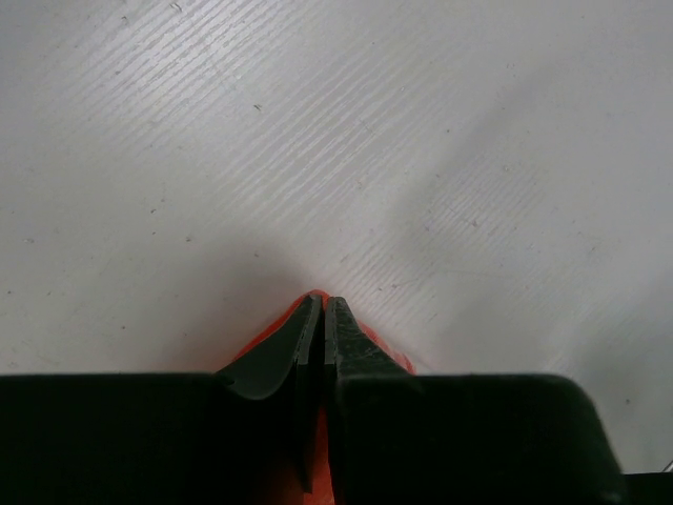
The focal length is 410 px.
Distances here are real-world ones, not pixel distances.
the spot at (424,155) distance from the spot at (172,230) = 112mm.
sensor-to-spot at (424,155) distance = 185mm.
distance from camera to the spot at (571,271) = 221mm.
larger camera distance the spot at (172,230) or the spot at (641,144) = The spot at (641,144).
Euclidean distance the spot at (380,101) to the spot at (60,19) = 119mm.
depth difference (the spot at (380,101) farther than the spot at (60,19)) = 35mm.
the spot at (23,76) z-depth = 139mm.
